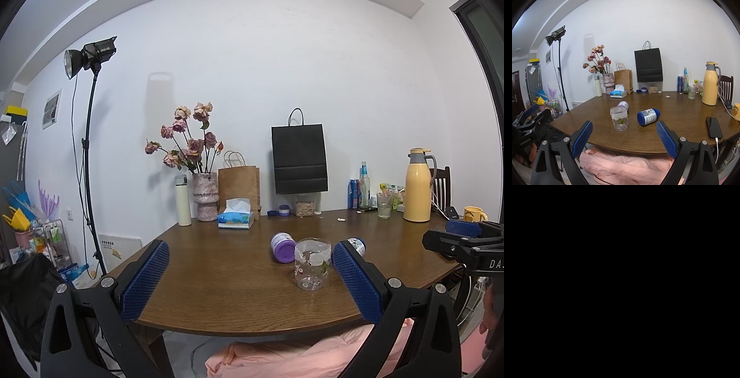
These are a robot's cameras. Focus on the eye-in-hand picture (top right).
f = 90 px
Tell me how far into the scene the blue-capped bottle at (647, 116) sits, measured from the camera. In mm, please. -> About 342 mm
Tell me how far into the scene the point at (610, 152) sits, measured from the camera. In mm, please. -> About 388 mm
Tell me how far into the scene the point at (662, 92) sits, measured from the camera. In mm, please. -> About 859 mm
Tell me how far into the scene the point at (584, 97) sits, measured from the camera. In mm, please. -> About 1274 mm
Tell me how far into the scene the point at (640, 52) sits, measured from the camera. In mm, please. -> About 756 mm
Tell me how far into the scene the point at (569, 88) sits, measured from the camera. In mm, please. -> About 1328 mm
